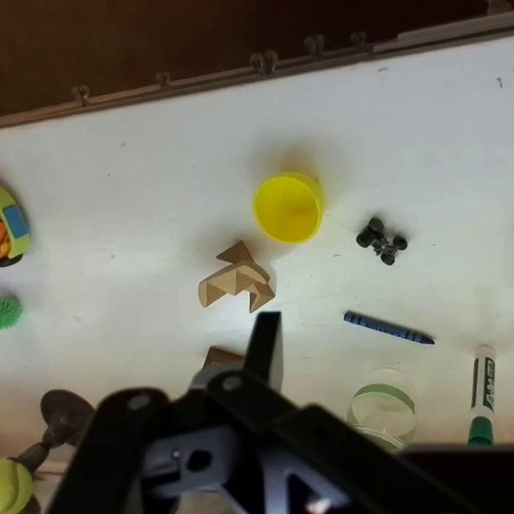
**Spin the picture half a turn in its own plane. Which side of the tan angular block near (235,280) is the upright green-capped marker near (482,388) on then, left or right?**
Left.

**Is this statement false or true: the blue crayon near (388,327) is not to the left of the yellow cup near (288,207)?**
True.

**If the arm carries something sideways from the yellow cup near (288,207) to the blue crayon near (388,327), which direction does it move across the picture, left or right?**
Right.

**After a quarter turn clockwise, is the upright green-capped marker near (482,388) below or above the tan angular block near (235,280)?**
Below.

